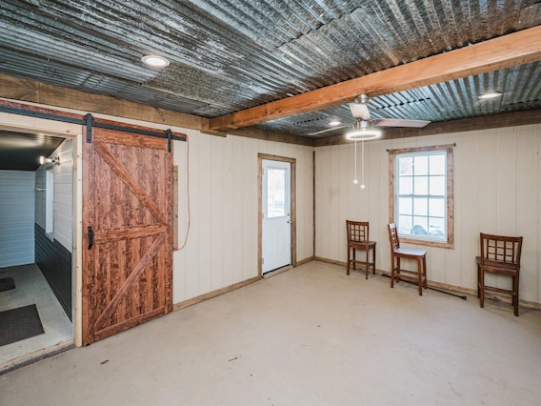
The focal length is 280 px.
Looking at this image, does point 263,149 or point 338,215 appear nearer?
point 263,149

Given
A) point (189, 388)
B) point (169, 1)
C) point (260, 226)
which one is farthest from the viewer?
point (260, 226)

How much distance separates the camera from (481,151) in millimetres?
4253

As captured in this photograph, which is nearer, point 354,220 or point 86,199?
point 86,199

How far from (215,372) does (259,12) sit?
2.75 meters

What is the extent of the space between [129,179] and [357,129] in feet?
8.39

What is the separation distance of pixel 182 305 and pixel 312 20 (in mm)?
3547

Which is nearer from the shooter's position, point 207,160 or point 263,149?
point 207,160

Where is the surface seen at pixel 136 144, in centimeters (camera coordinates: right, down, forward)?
(-156, -68, 328)

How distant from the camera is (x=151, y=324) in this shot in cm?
335

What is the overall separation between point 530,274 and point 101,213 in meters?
5.48

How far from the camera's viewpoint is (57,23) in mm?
1706

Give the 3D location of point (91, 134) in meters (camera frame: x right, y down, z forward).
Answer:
(-1.87, -0.71, 2.93)

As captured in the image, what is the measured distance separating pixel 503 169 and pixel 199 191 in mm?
4325

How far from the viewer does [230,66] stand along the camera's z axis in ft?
7.77

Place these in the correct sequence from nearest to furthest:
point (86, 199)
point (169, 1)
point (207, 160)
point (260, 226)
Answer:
point (169, 1) < point (86, 199) < point (207, 160) < point (260, 226)

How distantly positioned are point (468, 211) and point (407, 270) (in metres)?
1.33

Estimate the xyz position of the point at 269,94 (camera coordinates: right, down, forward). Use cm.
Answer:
(-2, -116, 305)

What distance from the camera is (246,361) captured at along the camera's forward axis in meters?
2.64

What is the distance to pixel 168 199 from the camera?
3589 millimetres

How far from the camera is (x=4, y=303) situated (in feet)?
12.5

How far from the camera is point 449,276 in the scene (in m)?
4.56

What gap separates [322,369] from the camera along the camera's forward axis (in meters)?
2.54
